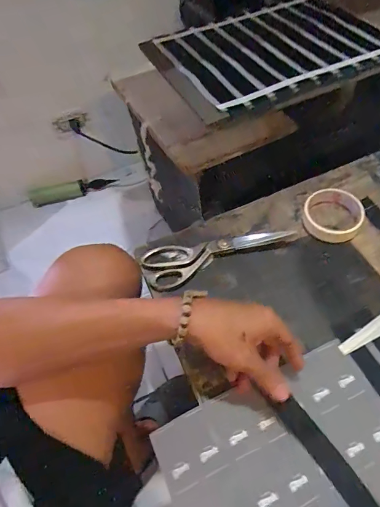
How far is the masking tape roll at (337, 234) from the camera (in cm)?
56.8
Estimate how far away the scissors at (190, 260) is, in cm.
53.5
